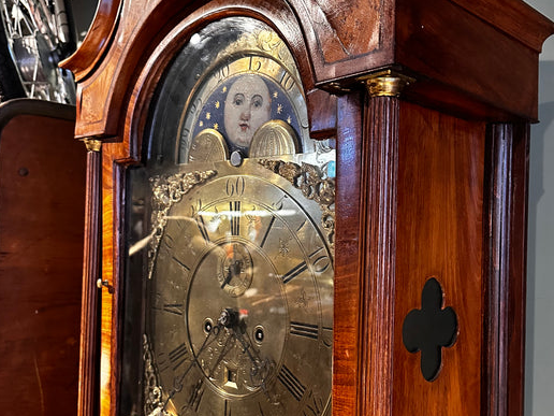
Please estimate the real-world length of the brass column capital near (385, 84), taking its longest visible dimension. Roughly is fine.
4cm
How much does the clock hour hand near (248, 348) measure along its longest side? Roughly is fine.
10cm
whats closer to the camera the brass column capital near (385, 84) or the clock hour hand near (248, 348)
the brass column capital
